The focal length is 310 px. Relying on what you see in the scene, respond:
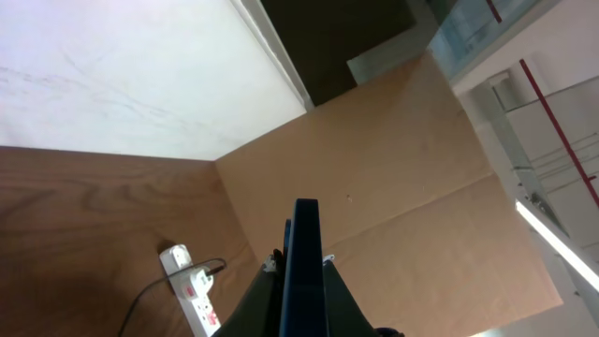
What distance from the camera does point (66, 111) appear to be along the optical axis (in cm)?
38.9

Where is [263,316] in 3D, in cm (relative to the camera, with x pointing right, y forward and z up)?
(-0.8, 6.2, -3.0)

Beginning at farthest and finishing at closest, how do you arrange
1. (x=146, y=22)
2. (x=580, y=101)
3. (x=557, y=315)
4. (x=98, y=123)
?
(x=557, y=315) > (x=580, y=101) > (x=98, y=123) > (x=146, y=22)

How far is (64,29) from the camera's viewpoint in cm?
27.0

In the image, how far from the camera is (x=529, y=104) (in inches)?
107.48

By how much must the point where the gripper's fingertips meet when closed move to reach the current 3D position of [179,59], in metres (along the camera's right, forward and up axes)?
(-0.157, 0.293, 0.174)

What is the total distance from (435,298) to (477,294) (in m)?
0.115

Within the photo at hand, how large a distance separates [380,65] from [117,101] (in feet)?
2.504

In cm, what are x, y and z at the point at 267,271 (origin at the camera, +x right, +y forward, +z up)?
(-1.0, 8.3, -2.8)

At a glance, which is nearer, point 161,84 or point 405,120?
point 161,84

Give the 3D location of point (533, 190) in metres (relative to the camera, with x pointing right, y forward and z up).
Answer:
(2.217, 2.894, -0.210)

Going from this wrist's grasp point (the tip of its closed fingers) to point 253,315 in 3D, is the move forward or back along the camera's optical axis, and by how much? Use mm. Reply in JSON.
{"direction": "back", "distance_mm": 34}

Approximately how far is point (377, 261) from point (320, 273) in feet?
2.991

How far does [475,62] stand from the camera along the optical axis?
1.914m

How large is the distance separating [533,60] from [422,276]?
281.7 centimetres

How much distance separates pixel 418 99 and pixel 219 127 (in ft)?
1.879

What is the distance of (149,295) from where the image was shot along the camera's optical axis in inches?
20.28

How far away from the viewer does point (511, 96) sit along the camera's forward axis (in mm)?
2801

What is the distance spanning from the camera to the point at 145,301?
1.649 ft

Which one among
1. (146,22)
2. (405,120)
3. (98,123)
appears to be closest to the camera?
(146,22)

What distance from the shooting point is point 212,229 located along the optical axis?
0.827 metres

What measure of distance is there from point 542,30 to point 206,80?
1853mm

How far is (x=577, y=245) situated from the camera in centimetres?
260.6

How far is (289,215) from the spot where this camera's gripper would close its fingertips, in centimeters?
89.2

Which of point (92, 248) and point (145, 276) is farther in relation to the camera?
point (145, 276)

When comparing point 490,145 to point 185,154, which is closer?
point 185,154

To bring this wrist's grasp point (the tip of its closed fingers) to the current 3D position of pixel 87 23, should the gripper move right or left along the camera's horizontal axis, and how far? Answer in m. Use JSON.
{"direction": "left", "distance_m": 0.196}
